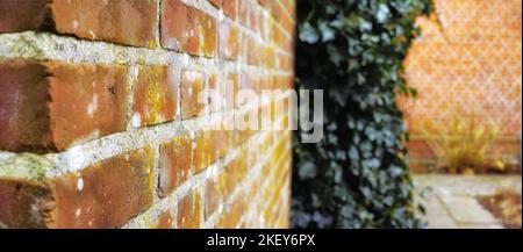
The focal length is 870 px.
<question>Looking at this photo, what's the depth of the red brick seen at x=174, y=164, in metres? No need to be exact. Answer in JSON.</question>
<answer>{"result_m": 0.99}</answer>
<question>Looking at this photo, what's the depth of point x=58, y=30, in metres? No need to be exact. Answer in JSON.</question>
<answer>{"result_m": 0.73}</answer>
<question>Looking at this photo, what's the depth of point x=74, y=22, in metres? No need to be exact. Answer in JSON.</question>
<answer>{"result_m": 0.75}</answer>
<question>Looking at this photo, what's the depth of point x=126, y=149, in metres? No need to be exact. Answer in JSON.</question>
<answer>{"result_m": 0.85}</answer>
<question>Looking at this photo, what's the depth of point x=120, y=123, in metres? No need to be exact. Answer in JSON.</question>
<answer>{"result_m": 0.83}</answer>
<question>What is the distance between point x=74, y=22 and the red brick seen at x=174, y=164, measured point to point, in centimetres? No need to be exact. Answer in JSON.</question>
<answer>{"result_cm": 28}</answer>
